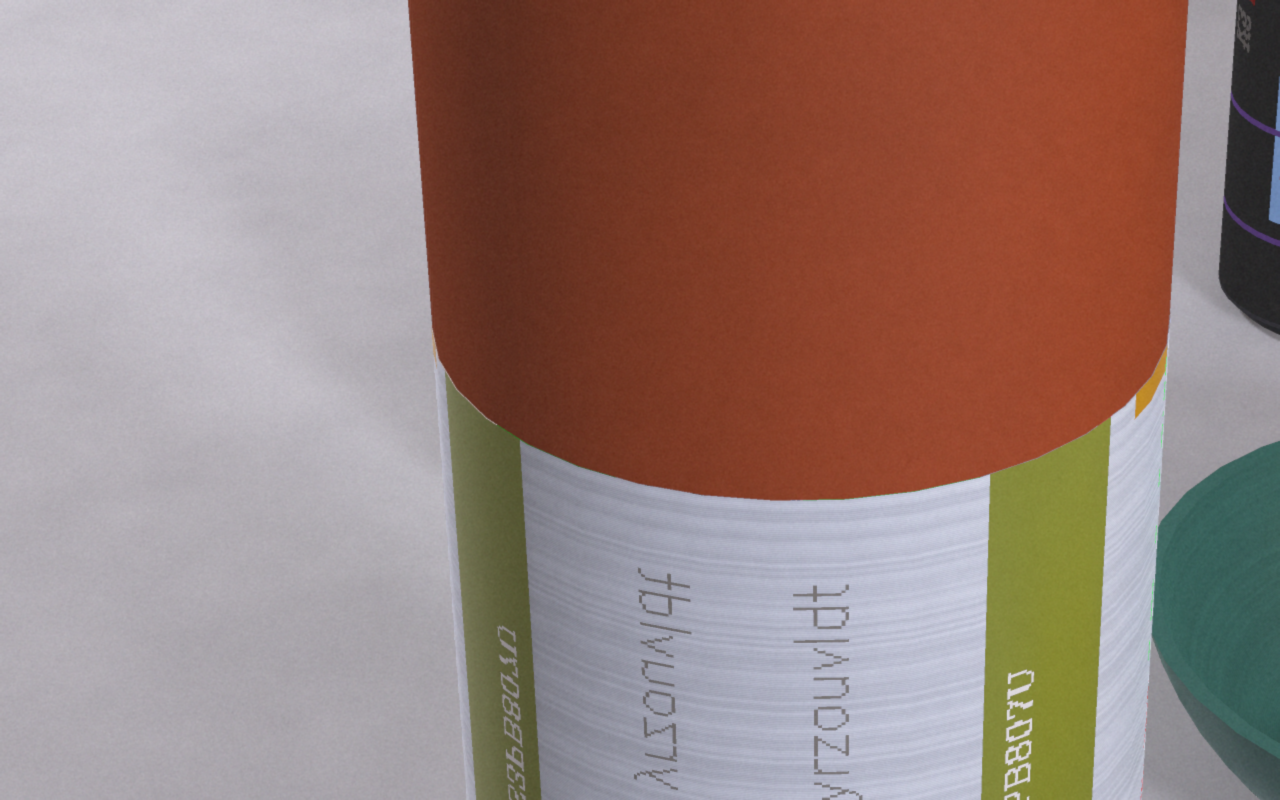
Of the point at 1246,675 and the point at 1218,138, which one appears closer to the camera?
the point at 1246,675

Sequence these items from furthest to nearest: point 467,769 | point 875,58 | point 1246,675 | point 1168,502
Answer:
point 1168,502 → point 1246,675 → point 467,769 → point 875,58

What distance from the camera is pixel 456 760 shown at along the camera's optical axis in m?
0.56

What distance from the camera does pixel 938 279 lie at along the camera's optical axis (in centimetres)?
33.3

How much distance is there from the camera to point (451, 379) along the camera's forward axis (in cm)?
36.9

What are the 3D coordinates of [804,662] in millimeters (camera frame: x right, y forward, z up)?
(18, 355, -29)

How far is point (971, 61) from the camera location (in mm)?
321

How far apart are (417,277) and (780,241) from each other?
0.40 metres

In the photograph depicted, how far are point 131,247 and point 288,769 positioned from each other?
0.686ft

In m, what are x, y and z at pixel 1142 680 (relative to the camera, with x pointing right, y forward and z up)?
(0.062, 0.391, -0.034)

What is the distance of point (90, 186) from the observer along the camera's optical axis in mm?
765

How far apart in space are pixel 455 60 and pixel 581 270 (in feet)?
0.09

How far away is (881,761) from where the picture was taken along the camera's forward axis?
0.36 metres

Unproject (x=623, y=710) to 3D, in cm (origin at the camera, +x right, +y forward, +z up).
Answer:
(-0.2, 36.5, -3.6)

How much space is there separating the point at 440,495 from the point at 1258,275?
0.18 m

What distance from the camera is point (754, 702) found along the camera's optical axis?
358 mm

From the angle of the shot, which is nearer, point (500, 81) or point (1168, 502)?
point (500, 81)

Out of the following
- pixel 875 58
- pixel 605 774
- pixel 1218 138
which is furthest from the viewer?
pixel 1218 138

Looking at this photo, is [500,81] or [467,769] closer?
[500,81]

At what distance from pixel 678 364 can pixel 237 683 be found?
26.5 cm

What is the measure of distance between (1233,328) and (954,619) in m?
0.35

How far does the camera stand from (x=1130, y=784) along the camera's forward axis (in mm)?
395

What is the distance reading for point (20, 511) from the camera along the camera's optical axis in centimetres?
64.0
